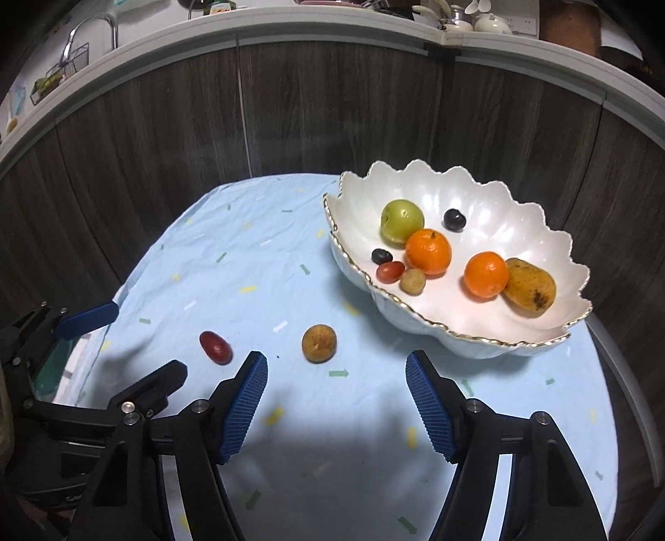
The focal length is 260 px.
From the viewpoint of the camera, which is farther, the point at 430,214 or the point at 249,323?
the point at 430,214

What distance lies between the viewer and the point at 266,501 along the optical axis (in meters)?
0.114

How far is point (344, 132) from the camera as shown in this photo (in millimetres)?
464

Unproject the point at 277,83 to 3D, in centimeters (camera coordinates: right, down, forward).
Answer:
(-10.6, -36.6, 34.7)

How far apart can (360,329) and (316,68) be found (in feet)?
1.522

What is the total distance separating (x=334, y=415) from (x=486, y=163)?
1.736 feet

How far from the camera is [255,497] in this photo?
0.378 feet

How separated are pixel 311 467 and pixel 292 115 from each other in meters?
0.521

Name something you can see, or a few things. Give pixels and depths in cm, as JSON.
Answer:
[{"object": "small red fruit", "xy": [390, 271], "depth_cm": 23.0}, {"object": "green round fruit", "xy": [401, 221], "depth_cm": 24.9}, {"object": "yellow-brown spotted fruit", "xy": [530, 284], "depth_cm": 18.8}, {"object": "small tan fruit", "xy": [412, 281], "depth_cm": 21.9}]

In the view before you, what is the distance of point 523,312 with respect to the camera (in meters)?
0.203

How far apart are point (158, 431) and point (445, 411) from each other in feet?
0.326

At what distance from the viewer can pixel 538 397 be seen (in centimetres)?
15.2

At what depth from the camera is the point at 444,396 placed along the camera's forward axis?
0.081 metres

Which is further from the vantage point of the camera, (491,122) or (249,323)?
(491,122)

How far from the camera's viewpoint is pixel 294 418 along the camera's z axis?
6.21 inches

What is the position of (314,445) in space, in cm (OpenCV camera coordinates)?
(-1.4, 10.4, 14.5)

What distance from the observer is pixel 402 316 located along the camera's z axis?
0.151 metres

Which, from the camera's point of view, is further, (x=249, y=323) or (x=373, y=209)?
(x=373, y=209)
